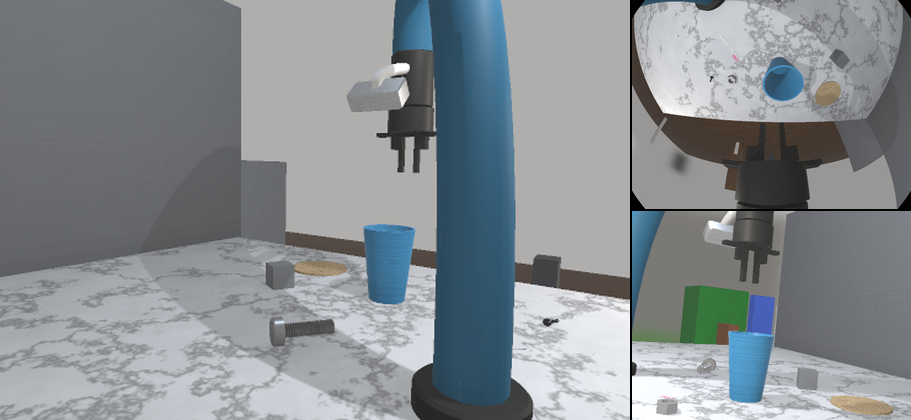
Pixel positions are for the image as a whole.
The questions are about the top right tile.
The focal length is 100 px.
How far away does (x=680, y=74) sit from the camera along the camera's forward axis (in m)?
0.255

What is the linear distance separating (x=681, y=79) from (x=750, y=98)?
0.929 feet

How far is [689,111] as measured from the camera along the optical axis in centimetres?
37.7

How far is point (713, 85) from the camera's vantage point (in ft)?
0.968

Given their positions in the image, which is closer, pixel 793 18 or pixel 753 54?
pixel 793 18

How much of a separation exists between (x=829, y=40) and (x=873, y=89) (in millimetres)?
334

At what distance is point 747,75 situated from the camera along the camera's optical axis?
0.914 ft

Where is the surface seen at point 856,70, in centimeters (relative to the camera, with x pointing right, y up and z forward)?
(29.0, 11.5, 25.2)

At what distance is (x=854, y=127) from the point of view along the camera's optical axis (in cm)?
103.1

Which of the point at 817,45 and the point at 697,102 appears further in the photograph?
the point at 697,102

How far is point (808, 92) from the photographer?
0.315 metres

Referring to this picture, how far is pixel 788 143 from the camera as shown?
2181 mm

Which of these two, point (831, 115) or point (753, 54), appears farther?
point (831, 115)

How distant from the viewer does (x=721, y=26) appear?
182mm

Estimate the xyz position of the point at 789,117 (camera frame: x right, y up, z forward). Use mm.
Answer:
(71, -52, 392)

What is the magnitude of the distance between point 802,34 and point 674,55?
40.6cm

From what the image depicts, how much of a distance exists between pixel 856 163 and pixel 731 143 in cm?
252.8
